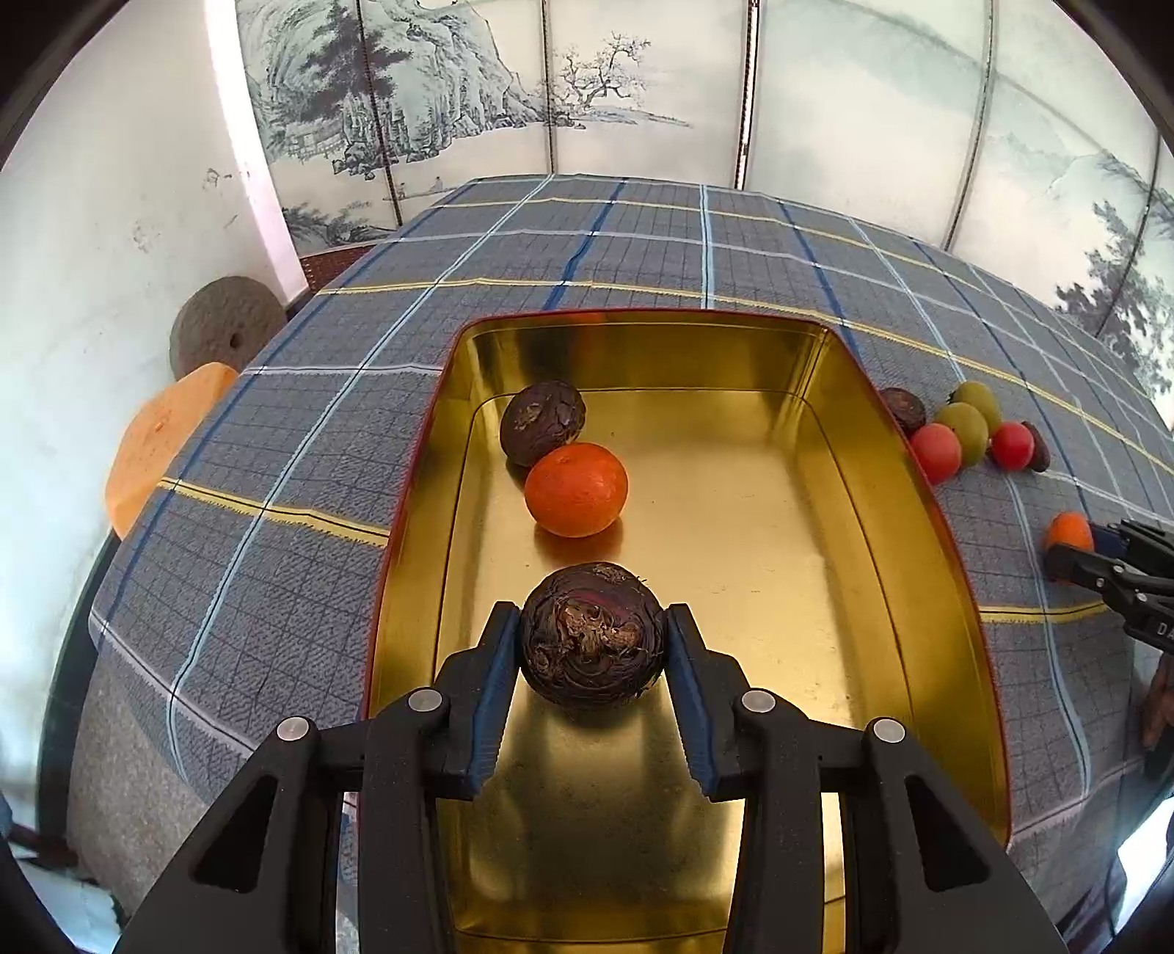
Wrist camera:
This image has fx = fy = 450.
Q: Which way does the grey round stone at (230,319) need to move, left or right, to be horizontally centred in the photo? Return JSON.
A: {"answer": "right"}
Q: Compared with 2 centimetres, is the fruit at (577,492) wider? Return JSON.
A: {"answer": true}
Q: quick one: does the fruit at (577,492) move right or left to get to the grey round stone? Return JSON.
A: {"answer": "left"}
Q: Is the grey round stone down or up from the fruit at (577,492), going by the image? Return JSON.
A: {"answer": "up"}
